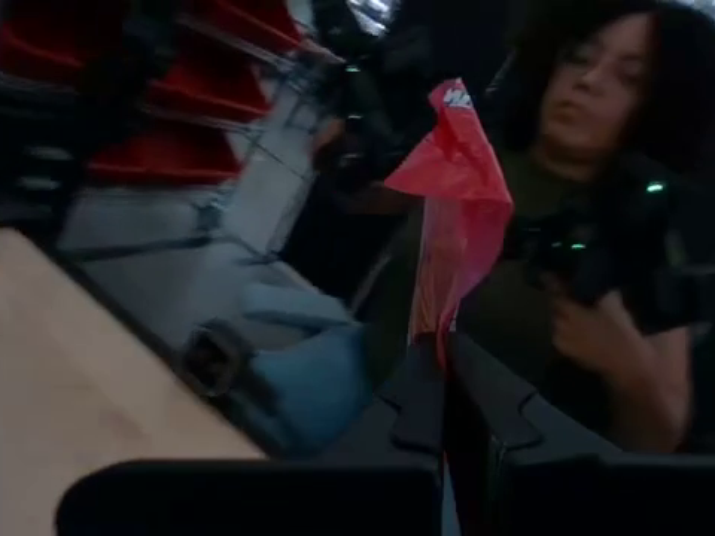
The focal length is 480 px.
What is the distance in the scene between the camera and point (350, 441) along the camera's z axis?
6.1 cm

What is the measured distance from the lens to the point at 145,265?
6.653 ft

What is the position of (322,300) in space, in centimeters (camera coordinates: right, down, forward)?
(-7.5, 7.0, 106.2)

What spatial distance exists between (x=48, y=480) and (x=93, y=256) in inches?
71.89

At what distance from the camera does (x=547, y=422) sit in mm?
64

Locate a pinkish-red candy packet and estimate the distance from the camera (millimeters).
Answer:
(455, 210), 97 millimeters

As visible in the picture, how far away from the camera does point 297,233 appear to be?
2551 mm

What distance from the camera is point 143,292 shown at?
6.173 feet

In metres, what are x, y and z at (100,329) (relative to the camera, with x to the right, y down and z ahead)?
(-0.208, 0.050, 0.403)

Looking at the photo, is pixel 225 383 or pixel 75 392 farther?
pixel 225 383

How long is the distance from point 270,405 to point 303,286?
2.166m

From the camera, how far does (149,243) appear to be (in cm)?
218.0

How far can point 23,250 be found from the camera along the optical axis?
0.435 m

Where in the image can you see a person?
[608, 136]

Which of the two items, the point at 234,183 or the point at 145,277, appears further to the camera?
the point at 234,183

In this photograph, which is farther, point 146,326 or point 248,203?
point 248,203

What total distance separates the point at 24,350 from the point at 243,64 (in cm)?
213.0

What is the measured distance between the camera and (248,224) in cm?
287.6

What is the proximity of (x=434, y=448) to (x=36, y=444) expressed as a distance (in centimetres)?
32.2
